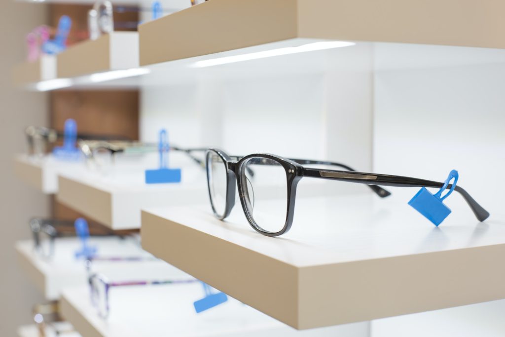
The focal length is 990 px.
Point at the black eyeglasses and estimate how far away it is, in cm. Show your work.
Position in the image: (285, 183)
Edges: (208, 185), (488, 213)
Span in pixels = sqrt((488 - 208)^2 + (213 - 185)^2) = 281 px
True span: about 18.7 cm
Depth = focal length * true span / span in pixels = 990 * 18.7 / 281 = 65.9 cm
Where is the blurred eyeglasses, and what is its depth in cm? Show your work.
Position in the image: (128, 147)
Edges: (79, 147), (203, 152)
Span in pixels = sqrt((203 - 79)^2 + (152 - 147)^2) = 124 px
True span: about 12.9 cm
Depth = focal length * true span / span in pixels = 990 * 12.9 / 124 = 103.0 cm
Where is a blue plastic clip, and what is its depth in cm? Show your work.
Position in the image: (434, 201)
Edges: (422, 214), (457, 174)
Span in pixels = sqrt((457 - 422)^2 + (214 - 174)^2) = 53 px
True span: about 3.4 cm
Depth = focal length * true span / span in pixels = 990 * 3.4 / 53 = 63.5 cm
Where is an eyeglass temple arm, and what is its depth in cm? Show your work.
Position in the image: (394, 183)
Edges: (303, 169), (488, 212)
Span in pixels = sqrt((488 - 303)^2 + (212 - 169)^2) = 190 px
True span: about 11.3 cm
Depth = focal length * true span / span in pixels = 990 * 11.3 / 190 = 58.9 cm
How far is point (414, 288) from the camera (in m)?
0.55
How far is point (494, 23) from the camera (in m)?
0.58
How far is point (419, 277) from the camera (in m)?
0.55
